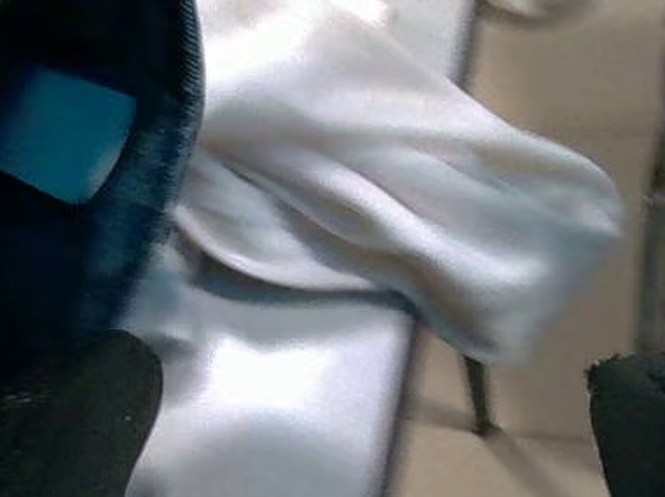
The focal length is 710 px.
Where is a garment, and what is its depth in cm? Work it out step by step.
Pixel: (348, 171)
Edges: (233, 268), (402, 50)
Size in the image = √((402 - 233)² + (268 - 50)²) = 276 px
Actual size ≈ 6.2 cm
Depth = focal length × actual size / size in the image = 710 × 6.2 / 276 = 15.9 cm
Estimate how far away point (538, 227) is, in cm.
15.9
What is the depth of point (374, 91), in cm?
15.7
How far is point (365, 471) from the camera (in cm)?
14.8
